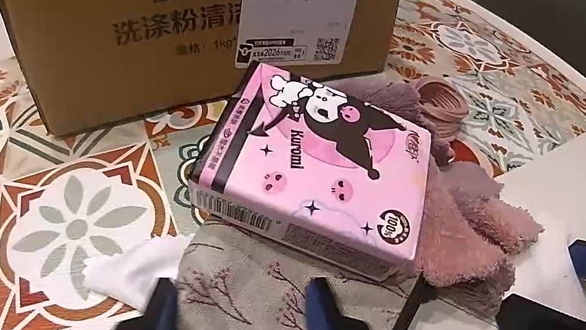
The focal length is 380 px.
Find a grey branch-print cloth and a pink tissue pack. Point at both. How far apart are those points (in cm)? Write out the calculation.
Grey branch-print cloth: at (246, 297), depth ≈ 11.3 cm
Pink tissue pack: at (311, 168), depth ≈ 10.7 cm
Gap in the image plane ≈ 4.3 cm
Depth gap = 11.3 − 10.7 = 0.6 cm
Straight-line distance = √(gap in the image plane² + depth gap²) = √(4.3² + 0.6²) = 4.3 cm
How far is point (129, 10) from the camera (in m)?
0.16
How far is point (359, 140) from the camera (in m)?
0.11
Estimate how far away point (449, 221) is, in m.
0.12
